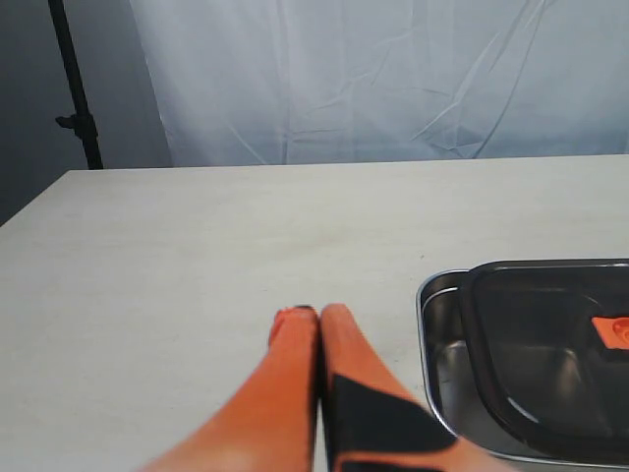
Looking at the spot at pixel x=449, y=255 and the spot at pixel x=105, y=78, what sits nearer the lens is the spot at pixel x=449, y=255.
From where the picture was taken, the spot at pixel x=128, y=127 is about 77.1 centimeters away.
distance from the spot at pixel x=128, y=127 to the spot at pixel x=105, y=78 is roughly 7.9 centimeters
